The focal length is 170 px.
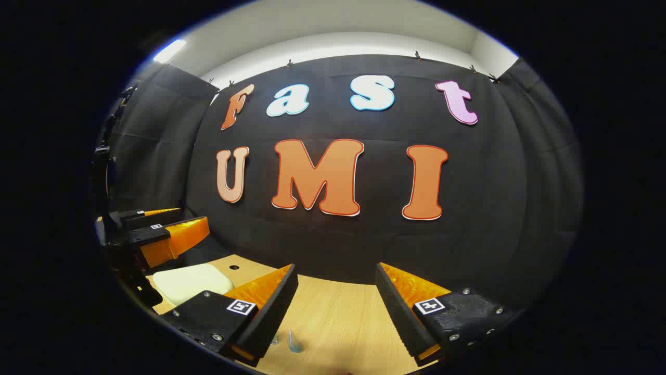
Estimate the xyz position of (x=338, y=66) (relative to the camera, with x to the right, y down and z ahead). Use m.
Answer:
(0.014, -0.667, 0.564)

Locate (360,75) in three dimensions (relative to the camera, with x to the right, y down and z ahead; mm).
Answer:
(107, -572, 543)

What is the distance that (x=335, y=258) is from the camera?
622 mm

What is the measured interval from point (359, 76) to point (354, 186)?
0.54 metres

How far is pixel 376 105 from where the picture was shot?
53.7cm

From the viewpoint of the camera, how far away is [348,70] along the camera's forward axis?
0.55 metres

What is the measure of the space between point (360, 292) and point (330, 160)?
610mm

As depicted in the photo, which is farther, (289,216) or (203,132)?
(203,132)

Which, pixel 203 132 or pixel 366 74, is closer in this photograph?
pixel 366 74

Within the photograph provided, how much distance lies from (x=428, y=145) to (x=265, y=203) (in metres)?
0.70

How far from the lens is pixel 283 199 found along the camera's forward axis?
0.64m

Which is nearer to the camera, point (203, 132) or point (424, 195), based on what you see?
point (424, 195)

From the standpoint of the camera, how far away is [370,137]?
551 millimetres

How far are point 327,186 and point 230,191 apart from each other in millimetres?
498

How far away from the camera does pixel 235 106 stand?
706 millimetres

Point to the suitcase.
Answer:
(189, 280)

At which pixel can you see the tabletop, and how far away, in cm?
(338, 312), 42.9 cm

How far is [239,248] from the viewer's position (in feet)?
2.39

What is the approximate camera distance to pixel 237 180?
69.0 cm
